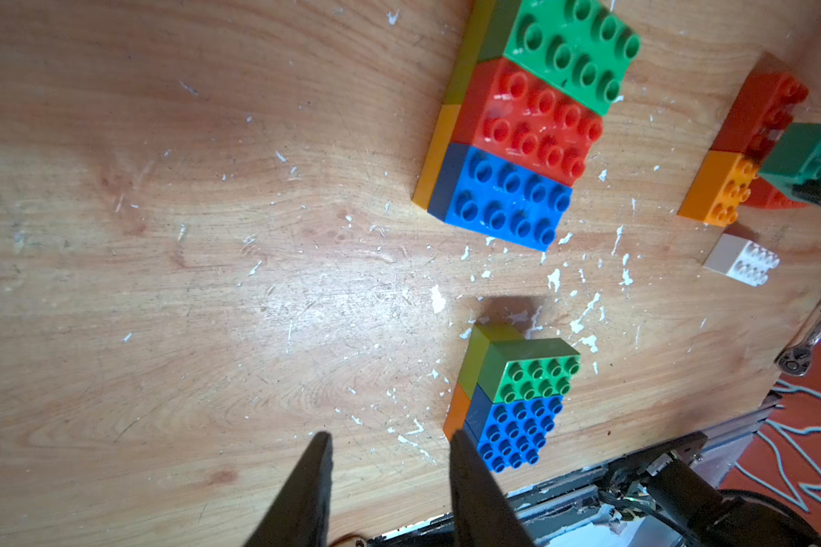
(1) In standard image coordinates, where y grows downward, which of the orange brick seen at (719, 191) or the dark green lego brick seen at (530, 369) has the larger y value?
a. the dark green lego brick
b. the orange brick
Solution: a
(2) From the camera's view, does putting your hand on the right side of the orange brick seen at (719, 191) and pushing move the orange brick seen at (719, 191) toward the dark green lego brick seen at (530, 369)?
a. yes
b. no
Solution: a
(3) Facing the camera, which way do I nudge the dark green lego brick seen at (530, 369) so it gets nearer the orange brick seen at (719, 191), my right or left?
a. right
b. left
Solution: b
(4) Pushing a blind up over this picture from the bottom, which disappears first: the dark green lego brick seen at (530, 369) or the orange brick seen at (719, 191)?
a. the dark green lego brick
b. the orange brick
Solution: a
